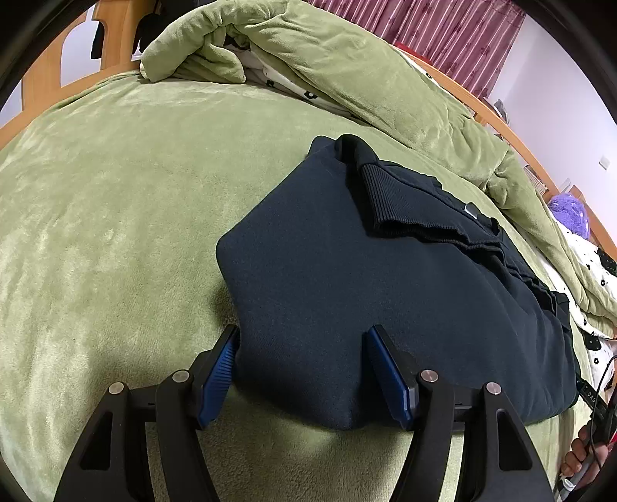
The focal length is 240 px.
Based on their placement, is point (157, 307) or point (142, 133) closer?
point (157, 307)

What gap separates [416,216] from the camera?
6.42 inches

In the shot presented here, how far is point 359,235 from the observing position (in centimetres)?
15.7

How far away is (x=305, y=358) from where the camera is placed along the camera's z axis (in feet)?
0.323

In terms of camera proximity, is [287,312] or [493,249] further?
[493,249]

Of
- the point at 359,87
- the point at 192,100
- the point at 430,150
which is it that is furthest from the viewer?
the point at 430,150

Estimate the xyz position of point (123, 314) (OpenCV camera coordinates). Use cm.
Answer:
(-9.2, 2.3, 9.3)

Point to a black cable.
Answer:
(592, 413)

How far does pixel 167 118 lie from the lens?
222 mm

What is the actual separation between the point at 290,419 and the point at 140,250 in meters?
0.124

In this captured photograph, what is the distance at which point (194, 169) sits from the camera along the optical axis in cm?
17.4

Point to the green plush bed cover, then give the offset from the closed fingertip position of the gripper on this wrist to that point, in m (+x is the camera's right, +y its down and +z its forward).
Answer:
[115, 216], offset (-0.131, -0.071, -0.007)

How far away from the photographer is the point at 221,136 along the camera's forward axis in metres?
0.218

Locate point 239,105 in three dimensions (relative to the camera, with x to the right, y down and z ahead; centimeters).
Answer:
(-10.1, -25.4, 29.5)

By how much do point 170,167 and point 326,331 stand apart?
18.2cm

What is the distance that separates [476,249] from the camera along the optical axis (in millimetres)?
182

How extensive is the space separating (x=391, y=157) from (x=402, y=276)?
26.8 centimetres

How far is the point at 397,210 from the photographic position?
160 millimetres

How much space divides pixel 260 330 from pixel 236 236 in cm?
5.4
